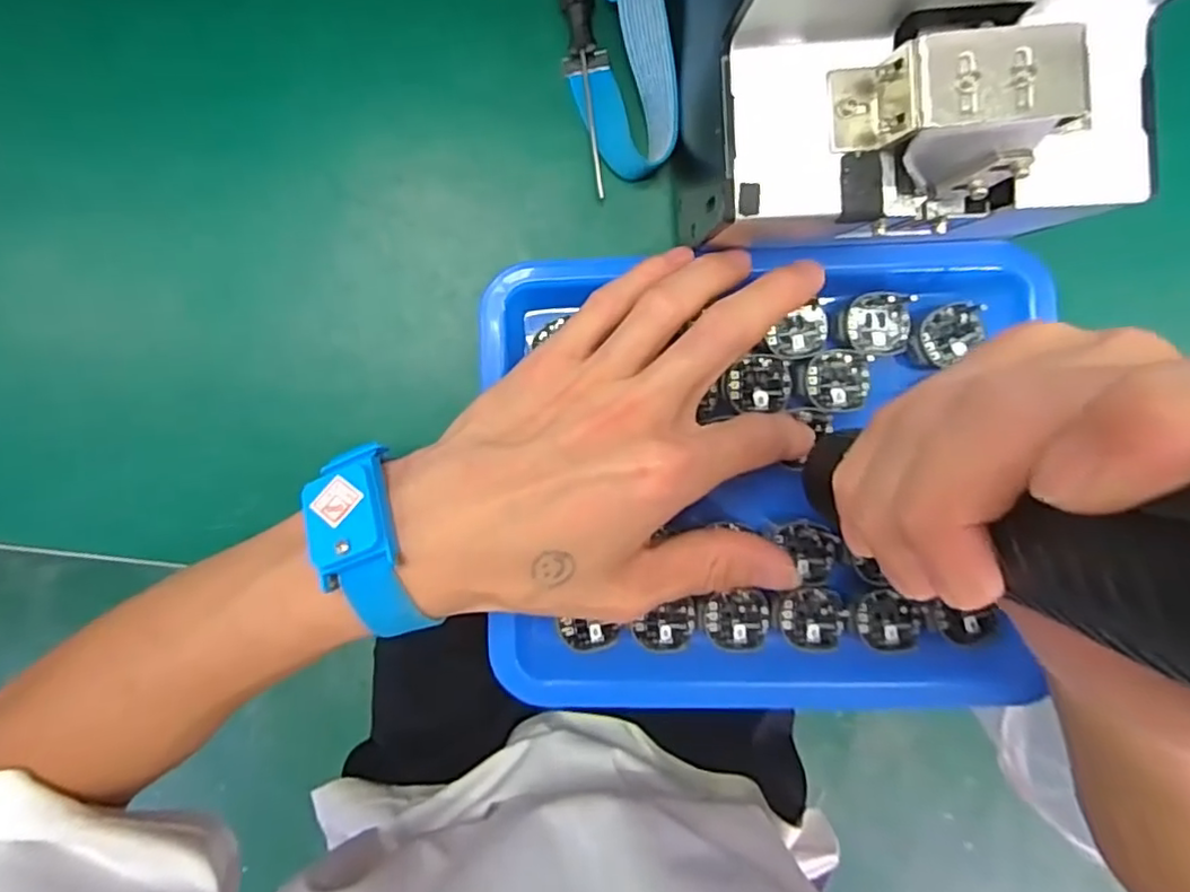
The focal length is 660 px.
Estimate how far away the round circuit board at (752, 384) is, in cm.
26.6
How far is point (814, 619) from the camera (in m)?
0.259
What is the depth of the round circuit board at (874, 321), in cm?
26.2
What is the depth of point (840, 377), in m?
0.262
